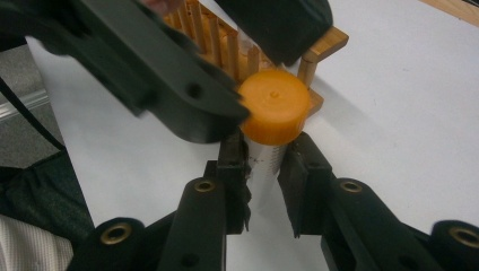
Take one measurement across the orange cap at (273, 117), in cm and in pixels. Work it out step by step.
True size ~ 1.8 cm
Opposite edges: (273, 70), (273, 145)
Size in pixels = 145 - 70 = 75 px
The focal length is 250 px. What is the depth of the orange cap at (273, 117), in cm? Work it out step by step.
Distance = focal length * true size / size in pixels = 250 * 1.8 / 75 = 6.0 cm
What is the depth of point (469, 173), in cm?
21.3
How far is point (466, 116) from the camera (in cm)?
24.6
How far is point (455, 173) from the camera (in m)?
0.213
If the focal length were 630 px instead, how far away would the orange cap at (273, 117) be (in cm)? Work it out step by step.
Distance = focal length * true size / size in pixels = 630 * 1.8 / 75 = 15.1 cm
